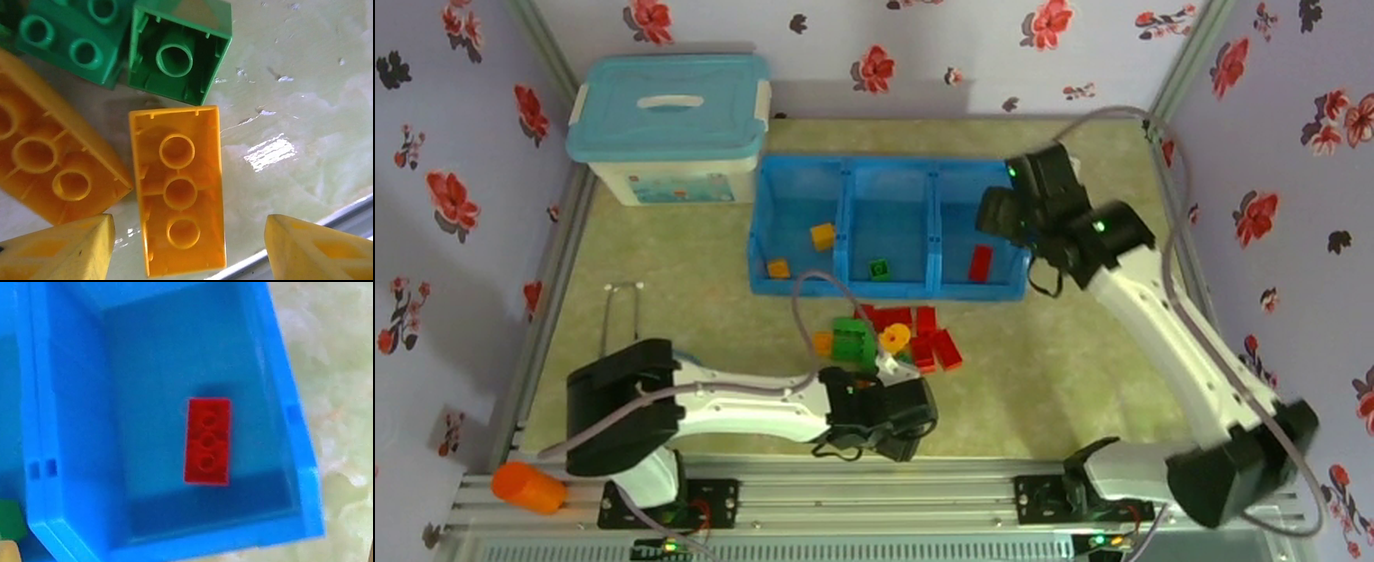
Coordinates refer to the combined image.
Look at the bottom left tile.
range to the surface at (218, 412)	33.5 cm
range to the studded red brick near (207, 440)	33.3 cm
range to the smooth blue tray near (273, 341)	24.8 cm
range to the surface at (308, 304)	36.3 cm
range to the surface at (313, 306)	36.2 cm
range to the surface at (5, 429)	39.1 cm
